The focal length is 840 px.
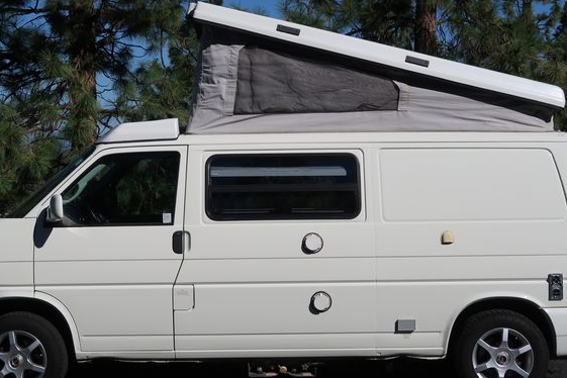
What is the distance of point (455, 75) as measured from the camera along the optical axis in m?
6.12

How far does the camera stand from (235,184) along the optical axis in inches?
234

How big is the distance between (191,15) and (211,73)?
0.45 metres

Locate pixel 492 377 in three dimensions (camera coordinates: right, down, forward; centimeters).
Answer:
(150, 135, 605)

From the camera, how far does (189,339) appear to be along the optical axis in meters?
5.83

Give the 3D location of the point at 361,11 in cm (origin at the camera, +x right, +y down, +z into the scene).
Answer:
(114, -259, 1222)

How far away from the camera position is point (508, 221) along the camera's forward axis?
5944 millimetres

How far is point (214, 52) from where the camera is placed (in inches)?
245

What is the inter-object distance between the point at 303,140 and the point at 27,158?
578cm

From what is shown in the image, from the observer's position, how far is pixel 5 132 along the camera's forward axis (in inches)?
420

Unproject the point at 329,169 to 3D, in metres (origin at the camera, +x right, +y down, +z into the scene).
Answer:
(0.33, -0.14, 5.98)

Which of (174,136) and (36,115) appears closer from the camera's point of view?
(174,136)

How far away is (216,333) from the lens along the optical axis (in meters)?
5.84

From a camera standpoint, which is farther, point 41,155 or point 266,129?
point 41,155

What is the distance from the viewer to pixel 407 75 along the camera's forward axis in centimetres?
617

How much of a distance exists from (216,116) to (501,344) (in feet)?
8.60

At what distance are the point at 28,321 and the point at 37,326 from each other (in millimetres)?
77

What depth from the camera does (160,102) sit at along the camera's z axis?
1148cm

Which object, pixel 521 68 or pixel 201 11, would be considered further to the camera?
pixel 521 68

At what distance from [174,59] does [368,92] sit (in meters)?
6.44

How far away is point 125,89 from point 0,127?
1854 mm
